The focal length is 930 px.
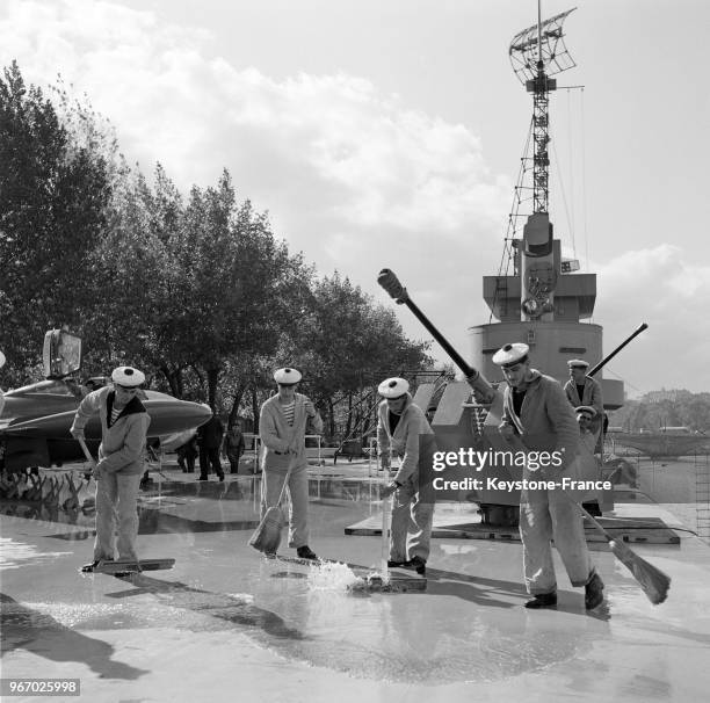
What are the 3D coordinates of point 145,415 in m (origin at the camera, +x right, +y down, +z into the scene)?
(-2.00, 0.61, 8.85)

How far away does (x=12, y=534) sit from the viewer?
458 inches

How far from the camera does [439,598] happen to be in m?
7.36

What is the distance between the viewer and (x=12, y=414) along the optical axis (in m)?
16.2

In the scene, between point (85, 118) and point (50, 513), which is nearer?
point (50, 513)

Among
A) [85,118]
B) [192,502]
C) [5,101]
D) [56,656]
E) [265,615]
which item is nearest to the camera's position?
[56,656]

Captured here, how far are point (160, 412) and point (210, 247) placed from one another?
2004cm

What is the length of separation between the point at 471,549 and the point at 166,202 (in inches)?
1147

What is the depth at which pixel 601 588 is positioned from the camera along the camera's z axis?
699cm

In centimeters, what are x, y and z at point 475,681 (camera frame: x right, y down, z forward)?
(64, 175, 492)

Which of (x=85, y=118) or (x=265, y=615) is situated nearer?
(x=265, y=615)

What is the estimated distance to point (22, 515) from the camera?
1387 cm

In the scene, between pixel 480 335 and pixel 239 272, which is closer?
pixel 480 335

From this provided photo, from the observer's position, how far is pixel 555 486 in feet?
23.5

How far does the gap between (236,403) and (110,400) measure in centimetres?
3851

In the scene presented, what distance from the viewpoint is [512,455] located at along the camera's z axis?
10.2 meters

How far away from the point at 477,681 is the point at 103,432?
4.97m

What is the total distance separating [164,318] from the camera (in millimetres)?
33719

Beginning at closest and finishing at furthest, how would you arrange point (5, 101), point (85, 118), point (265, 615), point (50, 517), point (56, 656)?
point (56, 656) < point (265, 615) < point (50, 517) < point (5, 101) < point (85, 118)

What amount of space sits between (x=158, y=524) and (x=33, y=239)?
16.2m

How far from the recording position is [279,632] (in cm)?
600

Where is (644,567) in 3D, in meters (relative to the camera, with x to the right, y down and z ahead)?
(2.09, 1.57, 6.71)

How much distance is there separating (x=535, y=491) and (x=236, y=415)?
4621cm
